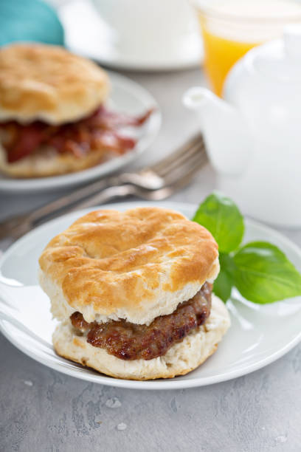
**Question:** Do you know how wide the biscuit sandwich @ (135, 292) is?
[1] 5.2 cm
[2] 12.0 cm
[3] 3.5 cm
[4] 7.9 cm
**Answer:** [4] 7.9 cm

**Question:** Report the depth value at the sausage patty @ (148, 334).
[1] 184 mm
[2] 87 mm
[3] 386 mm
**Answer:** [3] 386 mm

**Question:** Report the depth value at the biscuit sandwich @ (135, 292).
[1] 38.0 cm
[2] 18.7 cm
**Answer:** [1] 38.0 cm

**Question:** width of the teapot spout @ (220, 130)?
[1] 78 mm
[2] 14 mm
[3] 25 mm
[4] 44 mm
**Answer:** [3] 25 mm

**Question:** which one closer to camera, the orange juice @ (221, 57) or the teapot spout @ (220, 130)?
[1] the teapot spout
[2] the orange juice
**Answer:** [1] the teapot spout

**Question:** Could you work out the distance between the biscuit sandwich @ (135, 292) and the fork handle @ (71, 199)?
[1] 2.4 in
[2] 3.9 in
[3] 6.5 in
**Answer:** [3] 6.5 in

